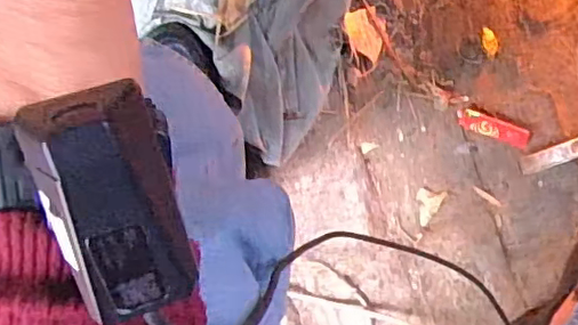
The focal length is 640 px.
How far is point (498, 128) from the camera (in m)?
0.787
